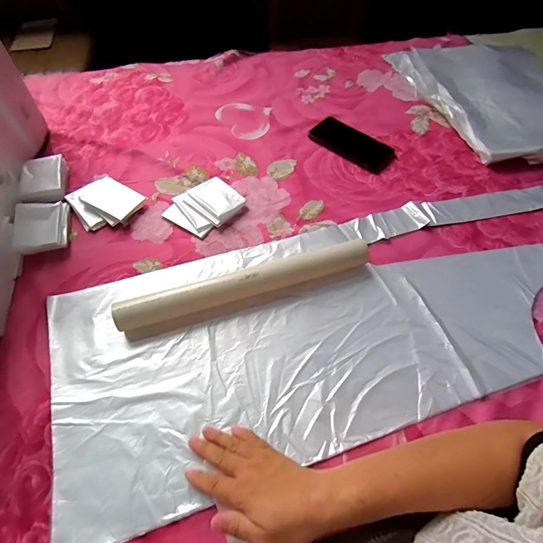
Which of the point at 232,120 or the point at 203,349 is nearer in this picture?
the point at 203,349

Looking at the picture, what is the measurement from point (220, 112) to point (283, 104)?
0.135 metres

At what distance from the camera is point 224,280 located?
44.4cm

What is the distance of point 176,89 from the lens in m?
0.728

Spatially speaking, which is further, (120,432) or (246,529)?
(120,432)

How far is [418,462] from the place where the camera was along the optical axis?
303 millimetres

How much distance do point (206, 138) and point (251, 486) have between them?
582 mm

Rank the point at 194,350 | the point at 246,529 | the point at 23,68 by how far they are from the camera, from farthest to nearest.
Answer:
the point at 23,68
the point at 194,350
the point at 246,529

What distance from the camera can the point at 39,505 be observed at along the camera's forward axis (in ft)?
1.104

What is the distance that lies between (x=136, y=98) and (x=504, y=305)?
0.791 metres

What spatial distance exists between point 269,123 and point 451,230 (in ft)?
1.326

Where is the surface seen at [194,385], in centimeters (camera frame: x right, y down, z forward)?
(-9.5, 14.1, 40.8)

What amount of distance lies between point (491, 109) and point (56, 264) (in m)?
0.868

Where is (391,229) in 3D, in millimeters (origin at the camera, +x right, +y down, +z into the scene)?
(197, -70, 544)

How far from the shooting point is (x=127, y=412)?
391 mm

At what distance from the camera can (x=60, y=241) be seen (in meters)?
0.494

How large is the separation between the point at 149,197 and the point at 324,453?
0.473 m

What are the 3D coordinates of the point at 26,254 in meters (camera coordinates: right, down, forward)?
(-0.361, -0.025, 0.486)

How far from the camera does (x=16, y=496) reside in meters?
0.342

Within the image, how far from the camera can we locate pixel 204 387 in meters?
0.407

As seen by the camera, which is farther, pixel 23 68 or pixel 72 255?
pixel 23 68

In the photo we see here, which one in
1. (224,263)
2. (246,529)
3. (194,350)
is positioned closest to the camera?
(246,529)

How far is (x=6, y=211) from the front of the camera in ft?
1.593
